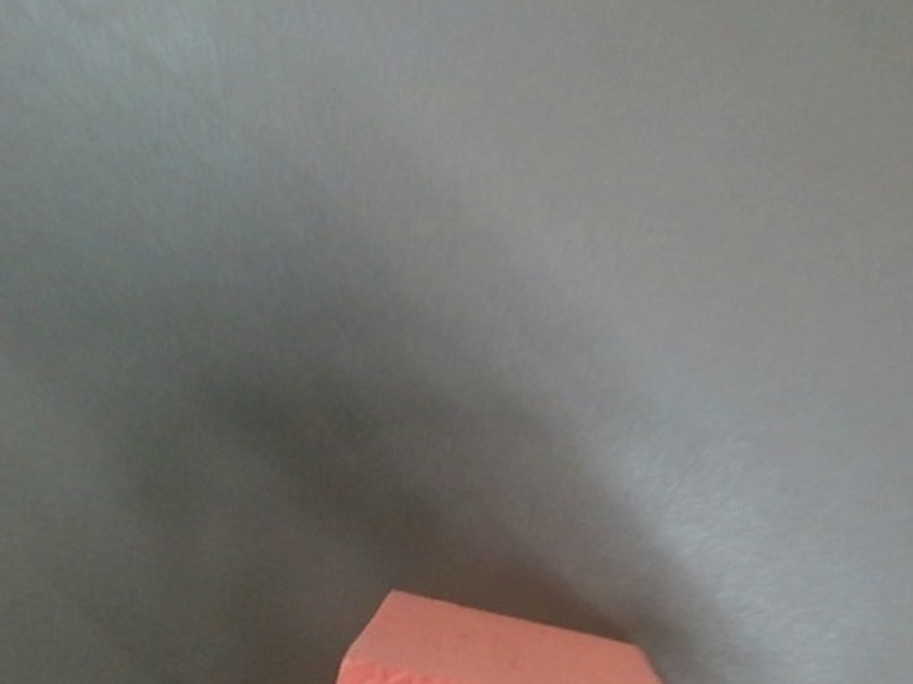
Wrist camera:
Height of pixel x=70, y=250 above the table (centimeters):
0.0
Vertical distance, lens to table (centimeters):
19.7
